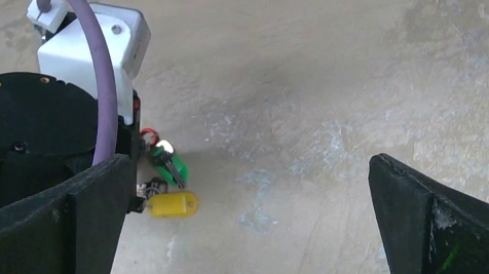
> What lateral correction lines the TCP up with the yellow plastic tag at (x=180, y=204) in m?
The sideways correction needed to align the end effector with the yellow plastic tag at (x=180, y=204) is 0.066 metres left.
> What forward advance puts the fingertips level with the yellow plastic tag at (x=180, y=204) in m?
Only counting the approach direction, the yellow plastic tag at (x=180, y=204) is forward of the fingertip plane by 0.092 metres.
